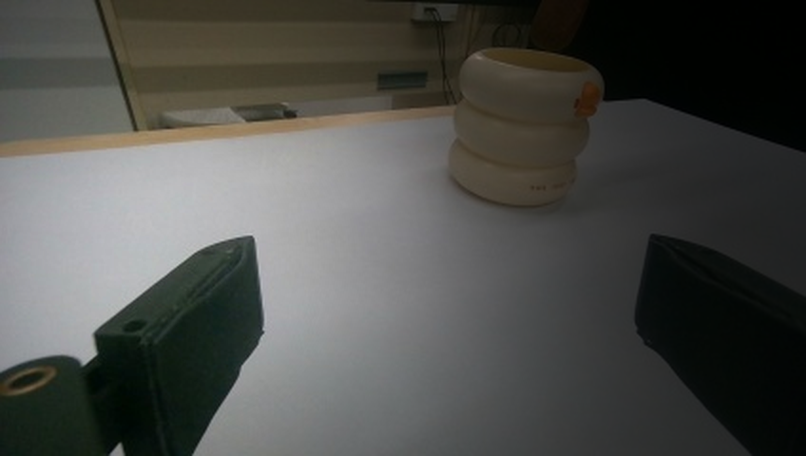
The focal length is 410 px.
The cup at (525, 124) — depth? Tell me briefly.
Depth: 27.9cm.

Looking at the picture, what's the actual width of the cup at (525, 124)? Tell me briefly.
Looks like 9.6cm.

